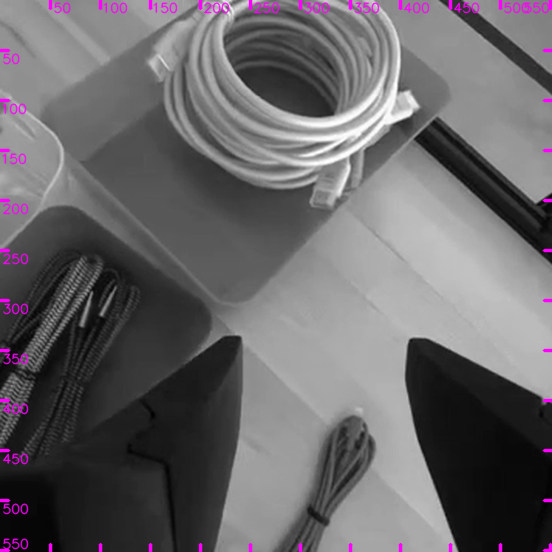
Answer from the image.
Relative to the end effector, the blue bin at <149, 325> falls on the left.
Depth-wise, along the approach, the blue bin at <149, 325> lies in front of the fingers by 221 mm.
